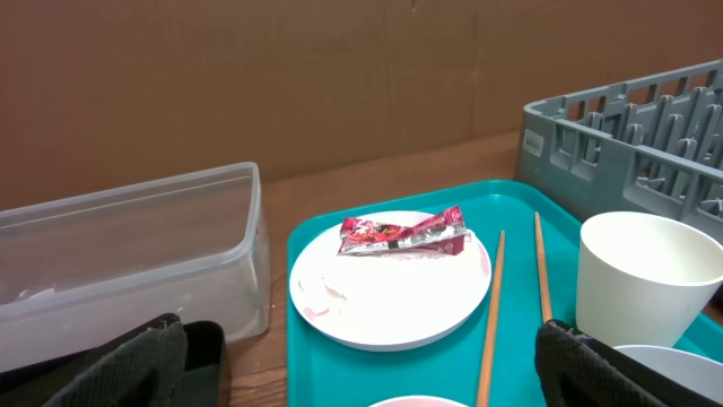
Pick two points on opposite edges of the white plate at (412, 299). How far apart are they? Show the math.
Actual size ≈ 17.4 cm
Opposite edges: (289, 284), (485, 294)
Apparent size = sqrt((485 - 289)^2 + (294 - 284)^2) = 196 px
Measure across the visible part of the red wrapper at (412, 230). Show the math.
Actual size ≈ 13.2 cm
Opposite edges: (340, 230), (465, 230)
Apparent size = 465 - 340 = 125 px
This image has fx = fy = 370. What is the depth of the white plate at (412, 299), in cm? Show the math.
Depth = focal length * actual size / apparent size = 370 * 17.4 / 196 = 32.8 cm
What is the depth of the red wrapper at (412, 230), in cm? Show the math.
Depth = focal length * actual size / apparent size = 370 * 13.2 / 125 = 39.1 cm
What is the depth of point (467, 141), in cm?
64.7
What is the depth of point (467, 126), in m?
0.633
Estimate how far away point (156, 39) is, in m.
0.493
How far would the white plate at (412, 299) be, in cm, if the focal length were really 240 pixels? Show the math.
Depth = focal length * actual size / apparent size = 240 * 17.4 / 196 = 21.3 cm
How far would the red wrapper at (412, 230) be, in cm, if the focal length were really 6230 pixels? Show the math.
Depth = focal length * actual size / apparent size = 6230 * 13.2 / 125 = 657.9 cm
